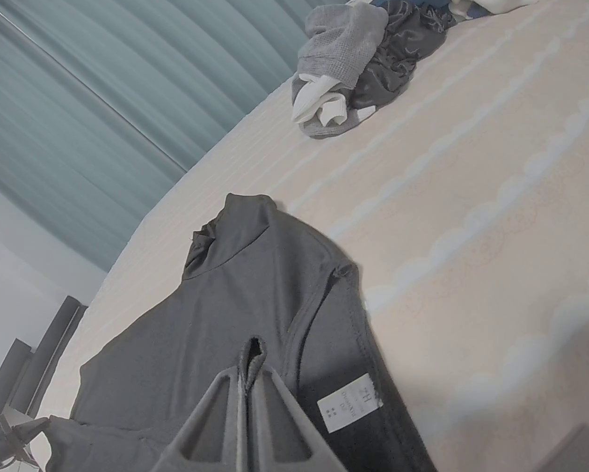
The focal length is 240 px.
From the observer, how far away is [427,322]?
12.2cm

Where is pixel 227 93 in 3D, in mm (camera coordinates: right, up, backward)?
(-386, 898, -1352)

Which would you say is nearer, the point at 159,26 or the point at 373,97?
the point at 373,97

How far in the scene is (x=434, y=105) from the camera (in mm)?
227

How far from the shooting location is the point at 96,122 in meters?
1.271

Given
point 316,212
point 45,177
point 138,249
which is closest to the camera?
point 316,212

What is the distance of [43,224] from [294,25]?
2.785 metres

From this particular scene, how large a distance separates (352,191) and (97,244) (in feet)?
8.433

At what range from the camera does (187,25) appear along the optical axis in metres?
1.067

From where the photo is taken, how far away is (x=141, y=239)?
932mm

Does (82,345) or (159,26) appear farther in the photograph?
(159,26)

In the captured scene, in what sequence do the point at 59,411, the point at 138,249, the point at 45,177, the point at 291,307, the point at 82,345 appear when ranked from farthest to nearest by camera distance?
the point at 45,177 → the point at 138,249 → the point at 82,345 → the point at 59,411 → the point at 291,307

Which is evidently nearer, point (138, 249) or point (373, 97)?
point (373, 97)

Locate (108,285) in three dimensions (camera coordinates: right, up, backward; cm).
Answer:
(-81.8, -22.2, -86.2)

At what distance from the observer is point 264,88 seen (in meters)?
1.369

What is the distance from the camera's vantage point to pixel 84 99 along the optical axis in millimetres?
1153

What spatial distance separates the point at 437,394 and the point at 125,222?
2.307 m

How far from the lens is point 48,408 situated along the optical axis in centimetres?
39.2

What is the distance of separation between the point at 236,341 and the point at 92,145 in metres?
2.013

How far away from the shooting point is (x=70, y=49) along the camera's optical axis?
90.6 cm

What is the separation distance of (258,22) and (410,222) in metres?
1.591

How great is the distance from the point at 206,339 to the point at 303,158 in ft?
0.869

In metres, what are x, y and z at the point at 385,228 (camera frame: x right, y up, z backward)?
(0.068, 0.006, -0.180)
